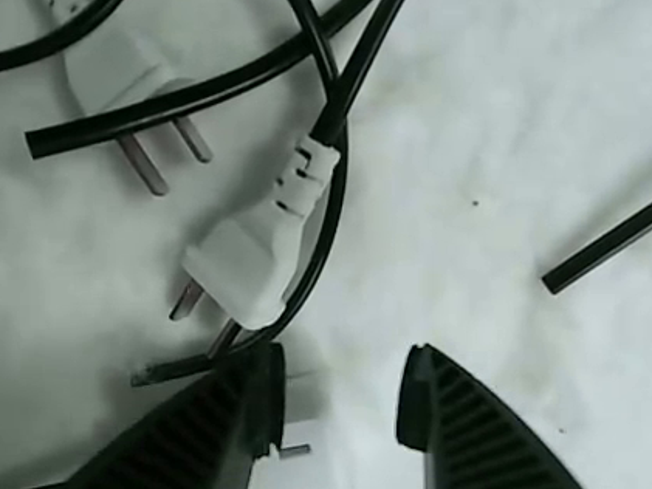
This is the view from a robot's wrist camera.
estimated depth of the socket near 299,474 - 14.7 centimetres
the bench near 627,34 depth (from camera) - 14.4 centimetres
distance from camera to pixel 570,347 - 15.9 centimetres
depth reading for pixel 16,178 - 15.5 centimetres
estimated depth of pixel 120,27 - 14.4 centimetres
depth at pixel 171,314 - 16.0 centimetres
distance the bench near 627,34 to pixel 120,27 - 10.2 centimetres
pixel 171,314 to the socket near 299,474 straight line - 4.6 centimetres
